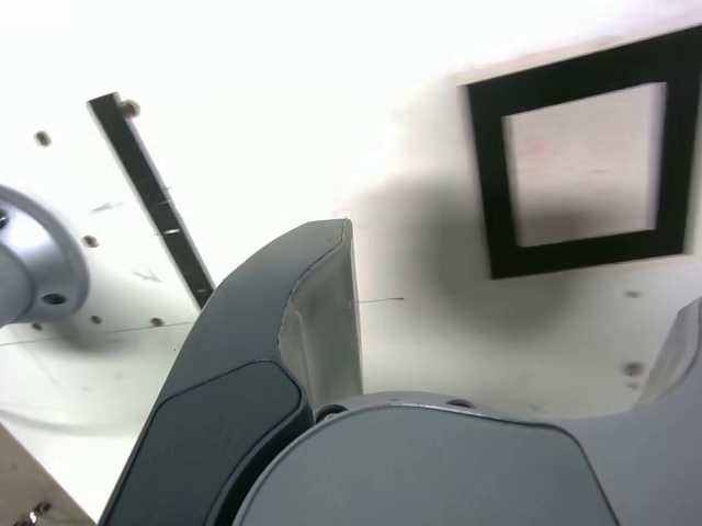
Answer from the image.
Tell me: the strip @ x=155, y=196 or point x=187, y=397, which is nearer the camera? Point x=187, y=397
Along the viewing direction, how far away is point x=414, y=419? 5.9 centimetres
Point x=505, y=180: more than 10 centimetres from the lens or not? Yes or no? Yes
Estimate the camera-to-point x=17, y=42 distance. 21.8 centimetres
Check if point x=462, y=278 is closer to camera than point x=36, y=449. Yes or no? Yes
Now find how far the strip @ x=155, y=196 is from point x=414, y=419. 23.6 centimetres
